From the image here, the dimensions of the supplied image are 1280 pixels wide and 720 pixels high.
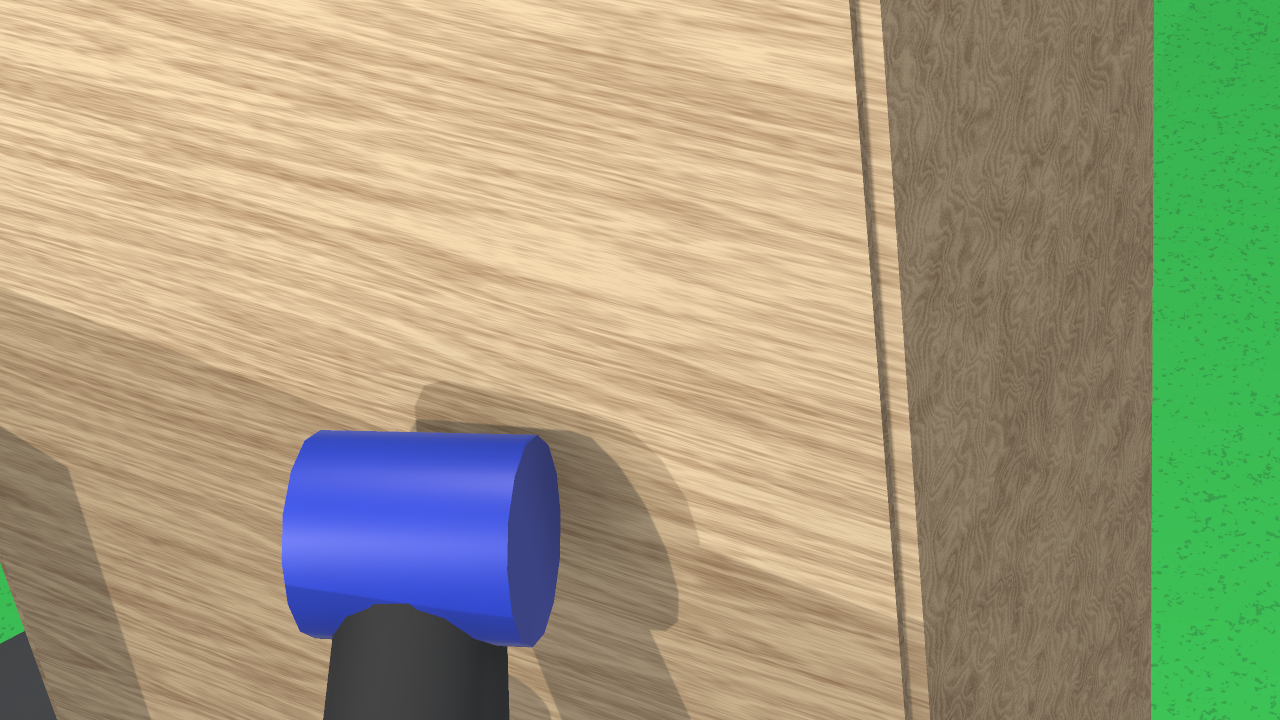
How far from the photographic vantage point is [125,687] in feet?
3.844

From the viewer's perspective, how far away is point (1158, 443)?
2.477 meters

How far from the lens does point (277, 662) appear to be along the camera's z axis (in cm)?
108.6

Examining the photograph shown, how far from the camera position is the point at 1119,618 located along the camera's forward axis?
104.6 centimetres

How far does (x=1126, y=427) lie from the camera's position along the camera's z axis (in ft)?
3.260

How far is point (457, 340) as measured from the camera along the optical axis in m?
0.893

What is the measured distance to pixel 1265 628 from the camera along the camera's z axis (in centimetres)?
225.7

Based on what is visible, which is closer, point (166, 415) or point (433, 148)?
point (433, 148)

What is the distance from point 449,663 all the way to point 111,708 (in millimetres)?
388

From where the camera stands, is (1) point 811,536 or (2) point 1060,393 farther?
(2) point 1060,393

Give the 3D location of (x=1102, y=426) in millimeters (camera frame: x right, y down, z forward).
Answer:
(178, 26, 968)

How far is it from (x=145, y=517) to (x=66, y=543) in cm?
6.8

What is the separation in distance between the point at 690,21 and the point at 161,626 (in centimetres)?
48.9

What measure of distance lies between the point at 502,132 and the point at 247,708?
40.3 centimetres

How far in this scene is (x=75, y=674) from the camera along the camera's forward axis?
1.190 metres

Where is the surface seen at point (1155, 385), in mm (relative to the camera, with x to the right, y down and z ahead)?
(521, 26, 2550)

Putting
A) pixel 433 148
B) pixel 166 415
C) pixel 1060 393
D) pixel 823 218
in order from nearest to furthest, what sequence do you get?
1. pixel 823 218
2. pixel 433 148
3. pixel 1060 393
4. pixel 166 415

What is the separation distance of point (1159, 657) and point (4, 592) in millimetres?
1125

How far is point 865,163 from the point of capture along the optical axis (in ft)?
2.449

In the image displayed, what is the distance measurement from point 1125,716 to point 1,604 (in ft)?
5.376

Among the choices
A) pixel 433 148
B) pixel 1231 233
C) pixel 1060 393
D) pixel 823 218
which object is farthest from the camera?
pixel 1231 233

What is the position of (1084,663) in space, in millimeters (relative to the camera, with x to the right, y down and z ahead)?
(180, 123, 1019)

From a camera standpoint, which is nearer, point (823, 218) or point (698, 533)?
point (823, 218)
